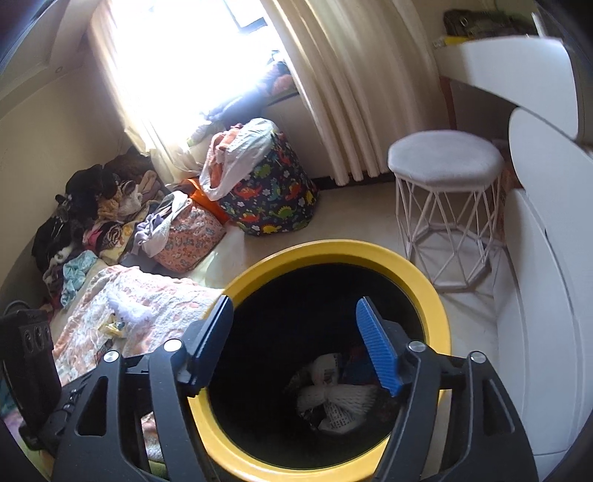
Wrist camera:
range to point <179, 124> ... 1.459 m
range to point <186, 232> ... 1.353 m
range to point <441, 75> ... 0.653 m
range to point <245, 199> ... 1.114 m
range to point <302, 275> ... 0.292 m
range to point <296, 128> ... 1.183 m
